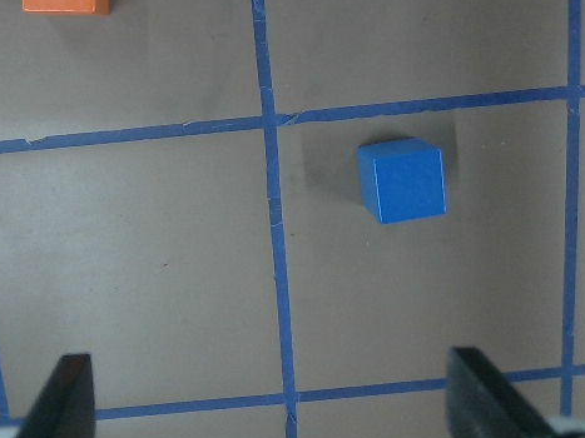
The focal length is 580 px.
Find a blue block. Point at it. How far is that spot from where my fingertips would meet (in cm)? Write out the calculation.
Where the fingertips would meet: pixel (265, 363), depth ≈ 16.0 cm
Blue block: pixel (402, 179), depth ≈ 41.1 cm
Ahead = object depth - fingertip depth = 41.1 - 16.0 = 25.1 cm
Right of the fingertips ≈ 11.5 cm
Down from the fingertips ≈ -4.0 cm
Straight-line distance = √(ahead² + right² + down²) = √(25.1² + 11.5² + (-4.0)²) = 27.9 cm
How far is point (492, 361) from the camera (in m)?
0.491
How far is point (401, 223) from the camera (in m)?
0.468
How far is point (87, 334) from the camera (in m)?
0.485
